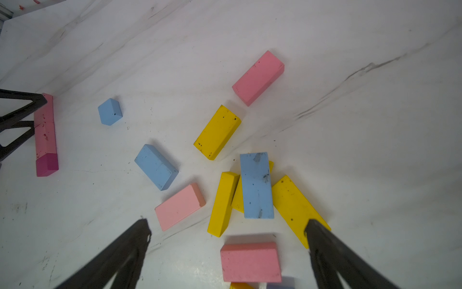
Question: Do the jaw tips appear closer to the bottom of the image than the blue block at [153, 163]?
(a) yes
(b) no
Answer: (a)

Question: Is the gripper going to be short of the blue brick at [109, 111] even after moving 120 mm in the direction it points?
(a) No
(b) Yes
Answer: (b)

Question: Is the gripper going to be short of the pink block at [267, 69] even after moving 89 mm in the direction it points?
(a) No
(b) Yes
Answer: (b)

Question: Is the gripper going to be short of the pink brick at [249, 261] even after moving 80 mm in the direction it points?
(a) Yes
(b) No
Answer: (b)

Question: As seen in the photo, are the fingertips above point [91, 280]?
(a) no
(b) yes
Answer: (b)

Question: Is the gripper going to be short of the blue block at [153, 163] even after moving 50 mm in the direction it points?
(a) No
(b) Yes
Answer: (b)

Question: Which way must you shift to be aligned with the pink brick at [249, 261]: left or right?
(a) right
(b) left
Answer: (a)

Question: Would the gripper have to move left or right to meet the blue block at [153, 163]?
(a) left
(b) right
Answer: (a)

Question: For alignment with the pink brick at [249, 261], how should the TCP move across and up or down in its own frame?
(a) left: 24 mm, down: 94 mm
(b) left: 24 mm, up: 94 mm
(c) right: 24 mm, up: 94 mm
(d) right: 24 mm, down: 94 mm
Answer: (d)

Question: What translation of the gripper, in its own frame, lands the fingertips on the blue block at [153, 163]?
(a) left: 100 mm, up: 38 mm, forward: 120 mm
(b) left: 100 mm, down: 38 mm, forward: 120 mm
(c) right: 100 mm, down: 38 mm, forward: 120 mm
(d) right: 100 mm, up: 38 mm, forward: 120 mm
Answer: (b)

